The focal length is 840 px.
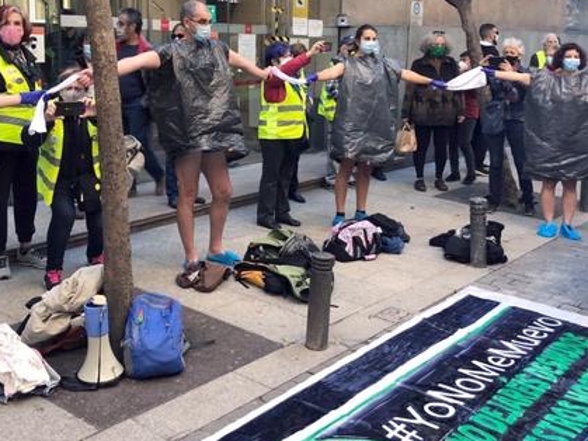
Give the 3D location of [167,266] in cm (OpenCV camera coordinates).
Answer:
(-102, 37, 669)

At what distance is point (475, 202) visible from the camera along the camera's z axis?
269 inches

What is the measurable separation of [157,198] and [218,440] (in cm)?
502

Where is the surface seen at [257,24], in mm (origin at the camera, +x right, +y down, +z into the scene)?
(-482, -2579, 11017)

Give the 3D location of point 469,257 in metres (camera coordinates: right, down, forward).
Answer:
(1.49, 0.32, 7.17)

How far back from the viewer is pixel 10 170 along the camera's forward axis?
6.01 metres

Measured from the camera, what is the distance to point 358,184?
322 inches

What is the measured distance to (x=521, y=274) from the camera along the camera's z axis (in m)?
6.96

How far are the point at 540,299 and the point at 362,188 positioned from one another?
2353mm

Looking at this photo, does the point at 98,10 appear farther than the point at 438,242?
No

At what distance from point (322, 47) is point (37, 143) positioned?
240 centimetres

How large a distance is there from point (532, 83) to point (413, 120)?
6.88 feet

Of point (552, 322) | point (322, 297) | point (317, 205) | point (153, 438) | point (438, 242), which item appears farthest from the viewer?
point (317, 205)

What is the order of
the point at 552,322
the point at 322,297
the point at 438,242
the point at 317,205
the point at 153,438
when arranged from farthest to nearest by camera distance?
1. the point at 317,205
2. the point at 438,242
3. the point at 552,322
4. the point at 322,297
5. the point at 153,438

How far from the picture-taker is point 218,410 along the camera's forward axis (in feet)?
13.9

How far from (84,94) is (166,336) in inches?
78.0

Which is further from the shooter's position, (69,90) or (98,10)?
(69,90)

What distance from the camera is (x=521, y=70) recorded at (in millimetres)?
8886

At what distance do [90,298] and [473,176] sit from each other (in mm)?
7107

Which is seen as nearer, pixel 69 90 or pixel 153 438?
pixel 153 438

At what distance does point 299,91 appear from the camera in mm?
7953

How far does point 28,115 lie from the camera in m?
5.79

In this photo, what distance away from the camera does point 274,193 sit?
8039mm
